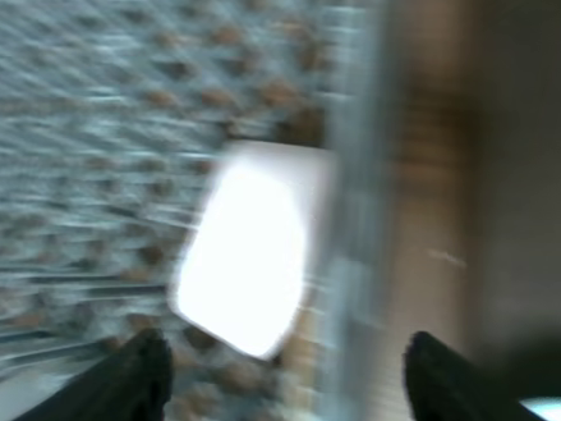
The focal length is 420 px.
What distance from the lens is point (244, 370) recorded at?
29.3cm

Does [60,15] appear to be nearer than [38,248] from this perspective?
No

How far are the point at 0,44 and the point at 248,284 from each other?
0.434 m

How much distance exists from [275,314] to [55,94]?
0.342 metres

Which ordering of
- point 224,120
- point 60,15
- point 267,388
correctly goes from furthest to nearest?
point 60,15 → point 224,120 → point 267,388

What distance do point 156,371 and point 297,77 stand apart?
258mm

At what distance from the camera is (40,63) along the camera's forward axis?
411 mm

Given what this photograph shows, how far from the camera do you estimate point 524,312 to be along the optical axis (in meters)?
0.244

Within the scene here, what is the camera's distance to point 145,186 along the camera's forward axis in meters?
0.341

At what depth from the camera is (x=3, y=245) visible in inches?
15.47

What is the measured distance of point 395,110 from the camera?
0.954 feet

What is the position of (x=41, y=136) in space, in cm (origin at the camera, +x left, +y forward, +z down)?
(22.7, 39.5, -7.1)

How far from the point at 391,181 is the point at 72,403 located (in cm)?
25.3

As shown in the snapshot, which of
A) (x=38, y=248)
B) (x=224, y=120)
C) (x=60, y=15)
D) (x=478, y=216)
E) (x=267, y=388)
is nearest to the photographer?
(x=478, y=216)

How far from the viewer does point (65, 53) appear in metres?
0.398

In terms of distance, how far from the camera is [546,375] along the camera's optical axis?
0.235m

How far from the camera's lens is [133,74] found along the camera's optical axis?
1.195 ft

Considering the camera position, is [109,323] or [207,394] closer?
[207,394]

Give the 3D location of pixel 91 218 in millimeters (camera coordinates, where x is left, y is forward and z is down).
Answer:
(162, 358, 7)

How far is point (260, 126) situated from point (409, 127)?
0.357ft

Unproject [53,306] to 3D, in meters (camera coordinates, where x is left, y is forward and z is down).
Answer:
(0.195, 0.358, 0.082)

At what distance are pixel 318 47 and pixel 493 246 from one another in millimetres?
183

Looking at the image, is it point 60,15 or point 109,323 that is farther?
point 60,15
